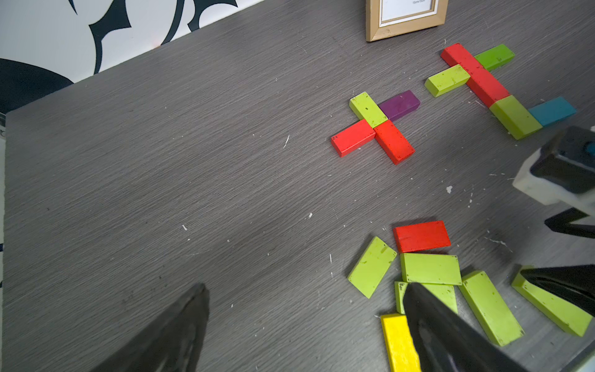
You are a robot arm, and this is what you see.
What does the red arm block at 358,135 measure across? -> 33 millimetres
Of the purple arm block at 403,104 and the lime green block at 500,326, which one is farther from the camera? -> The purple arm block
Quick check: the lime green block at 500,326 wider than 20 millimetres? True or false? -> True
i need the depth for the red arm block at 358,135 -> 305 millimetres
